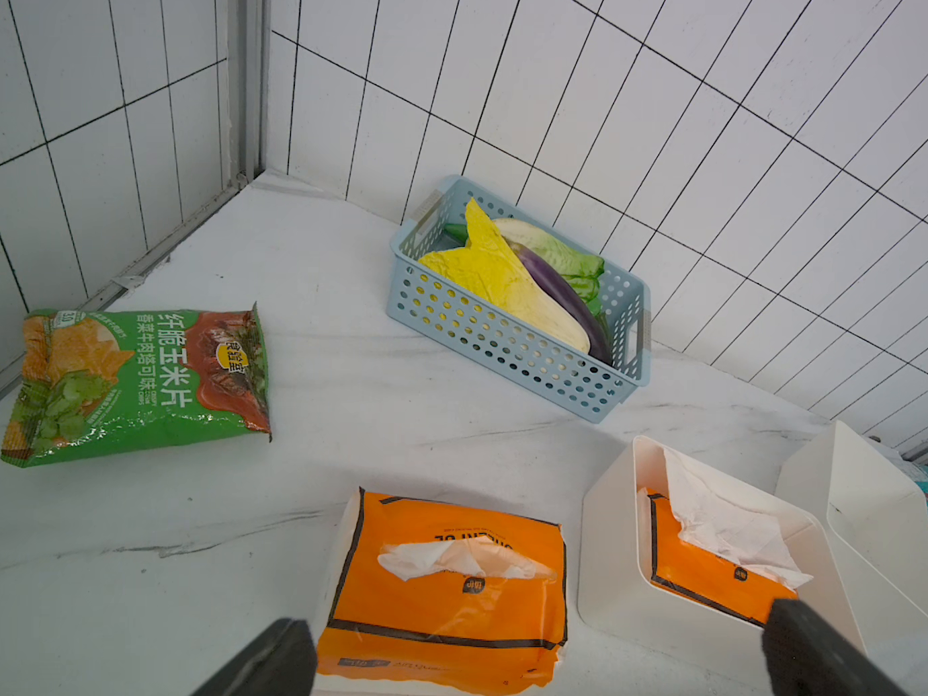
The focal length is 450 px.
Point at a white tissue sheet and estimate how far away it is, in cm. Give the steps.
Location: (730, 530)
Endpoints: (668, 488), (808, 581)
Apparent span = sqrt((808 - 668)^2 + (581 - 488)^2) = 168 px
True span ≈ 12.8 cm
Distance = focal length * true span / apparent span = 450 * 12.8 / 168 = 34.3 cm
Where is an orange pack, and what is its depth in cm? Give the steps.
Location: (470, 633)
Endpoints: (338, 581), (566, 618)
Apparent span = sqrt((566 - 338)^2 + (618 - 581)^2) = 231 px
True span ≈ 14.2 cm
Distance = focal length * true span / apparent span = 450 * 14.2 / 231 = 27.7 cm
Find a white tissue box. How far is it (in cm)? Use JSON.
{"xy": [622, 605], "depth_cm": 33.6}
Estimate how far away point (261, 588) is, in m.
0.292
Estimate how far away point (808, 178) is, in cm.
56.0
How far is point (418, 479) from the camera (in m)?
0.387
